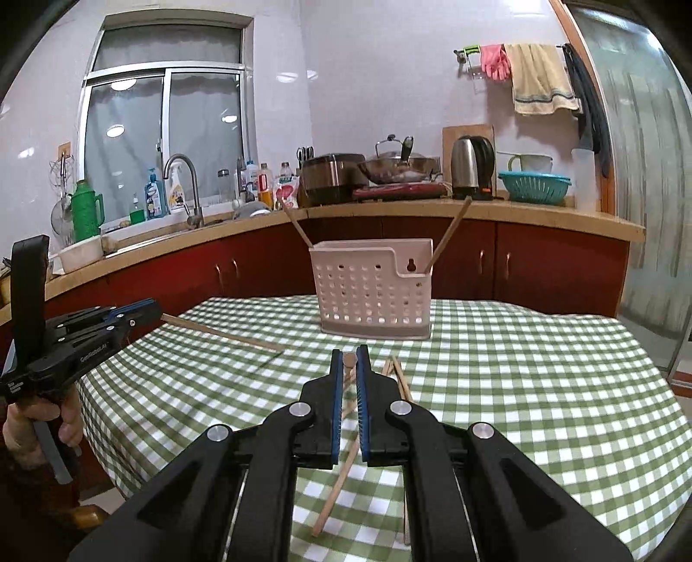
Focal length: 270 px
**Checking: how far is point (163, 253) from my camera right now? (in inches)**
25.2 inches

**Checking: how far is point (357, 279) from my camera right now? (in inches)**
15.3 inches

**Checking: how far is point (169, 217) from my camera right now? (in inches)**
42.5 inches

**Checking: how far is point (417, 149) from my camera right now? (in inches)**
46.7 inches

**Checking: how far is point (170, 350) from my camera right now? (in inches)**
16.6 inches

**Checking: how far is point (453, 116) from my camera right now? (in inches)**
38.9 inches

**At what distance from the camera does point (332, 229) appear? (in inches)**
38.3 inches

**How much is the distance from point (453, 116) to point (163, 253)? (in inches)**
51.8 inches

